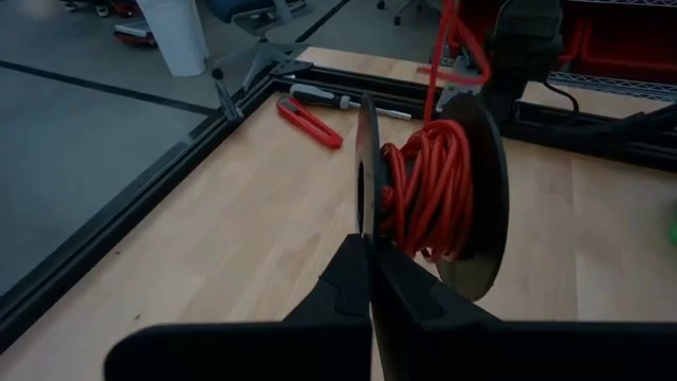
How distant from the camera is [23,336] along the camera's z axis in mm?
318

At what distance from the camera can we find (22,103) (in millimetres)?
2167

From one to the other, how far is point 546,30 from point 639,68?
1.500 metres

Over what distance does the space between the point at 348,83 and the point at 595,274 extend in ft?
1.434

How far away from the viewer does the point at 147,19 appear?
207.1 centimetres

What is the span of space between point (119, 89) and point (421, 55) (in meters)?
2.048

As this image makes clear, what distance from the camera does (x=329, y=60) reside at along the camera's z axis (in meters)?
0.666

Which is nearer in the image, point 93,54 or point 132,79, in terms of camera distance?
point 132,79

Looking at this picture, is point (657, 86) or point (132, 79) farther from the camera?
point (132, 79)

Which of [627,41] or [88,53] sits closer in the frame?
[627,41]

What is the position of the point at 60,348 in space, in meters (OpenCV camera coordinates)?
(-0.255, 0.141, 0.308)

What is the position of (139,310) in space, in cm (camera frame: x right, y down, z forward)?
(-19.6, 11.4, 33.0)

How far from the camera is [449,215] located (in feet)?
0.340

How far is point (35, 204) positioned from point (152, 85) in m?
1.059

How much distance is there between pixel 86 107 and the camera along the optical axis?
2099mm

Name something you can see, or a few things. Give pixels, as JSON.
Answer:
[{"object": "red wire", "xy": [428, 191]}]

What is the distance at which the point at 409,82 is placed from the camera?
562 mm

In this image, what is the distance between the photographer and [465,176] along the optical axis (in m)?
0.106
